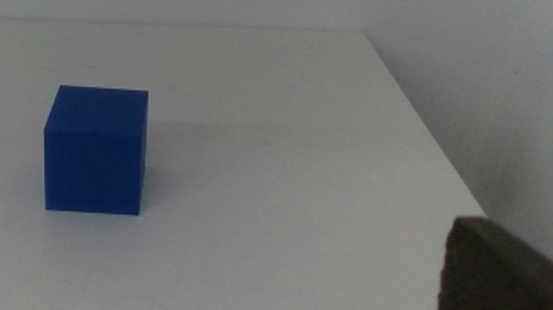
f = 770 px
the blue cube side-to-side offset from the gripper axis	Left by 0.048 metres.
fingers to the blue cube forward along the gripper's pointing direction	0.257 metres.
